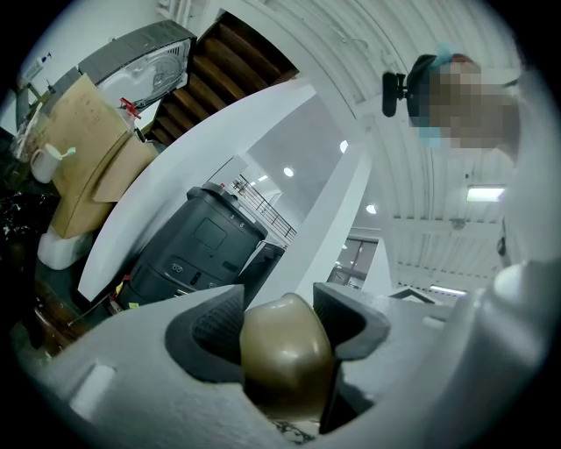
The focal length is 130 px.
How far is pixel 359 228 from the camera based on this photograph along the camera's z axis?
570.4 cm

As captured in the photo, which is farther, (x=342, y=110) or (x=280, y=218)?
(x=280, y=218)

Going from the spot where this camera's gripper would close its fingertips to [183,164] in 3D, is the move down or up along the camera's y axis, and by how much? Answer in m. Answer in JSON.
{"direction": "up", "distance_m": 0.338}

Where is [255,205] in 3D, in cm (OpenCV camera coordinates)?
(-112.2, -77.8, 612.6)

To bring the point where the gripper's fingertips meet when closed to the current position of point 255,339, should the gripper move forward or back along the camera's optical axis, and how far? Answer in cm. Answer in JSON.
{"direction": "back", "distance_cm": 3.1}

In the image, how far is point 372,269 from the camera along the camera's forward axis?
14.955 feet

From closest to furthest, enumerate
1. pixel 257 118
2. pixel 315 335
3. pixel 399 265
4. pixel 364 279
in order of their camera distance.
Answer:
pixel 315 335, pixel 257 118, pixel 399 265, pixel 364 279

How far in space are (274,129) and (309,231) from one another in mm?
4930

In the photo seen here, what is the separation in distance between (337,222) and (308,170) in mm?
4892

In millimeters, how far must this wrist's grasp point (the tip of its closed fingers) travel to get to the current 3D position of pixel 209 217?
670

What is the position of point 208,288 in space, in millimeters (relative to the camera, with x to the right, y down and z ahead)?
(-415, 386, 670)

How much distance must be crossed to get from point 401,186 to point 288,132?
4.073 metres

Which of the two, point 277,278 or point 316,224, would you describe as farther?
point 316,224

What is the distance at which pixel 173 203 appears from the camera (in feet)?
2.981

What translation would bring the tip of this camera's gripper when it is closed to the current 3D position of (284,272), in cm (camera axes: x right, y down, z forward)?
(2.1, 23.6, 62.1)

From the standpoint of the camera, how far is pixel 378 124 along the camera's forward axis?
1075 millimetres

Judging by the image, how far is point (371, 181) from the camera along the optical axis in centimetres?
151.2

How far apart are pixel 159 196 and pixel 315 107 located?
14.542 ft

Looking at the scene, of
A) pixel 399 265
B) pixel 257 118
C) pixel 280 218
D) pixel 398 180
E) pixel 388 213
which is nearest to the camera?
pixel 257 118

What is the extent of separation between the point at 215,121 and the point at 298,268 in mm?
890

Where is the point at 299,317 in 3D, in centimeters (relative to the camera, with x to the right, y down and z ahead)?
(1.5, 7.2, 8.6)

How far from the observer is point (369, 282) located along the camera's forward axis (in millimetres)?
4356

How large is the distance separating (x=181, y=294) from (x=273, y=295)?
506 millimetres

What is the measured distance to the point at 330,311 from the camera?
0.085 metres

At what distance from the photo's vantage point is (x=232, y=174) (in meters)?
1.856

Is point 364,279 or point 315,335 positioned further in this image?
point 364,279

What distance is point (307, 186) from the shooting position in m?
5.813
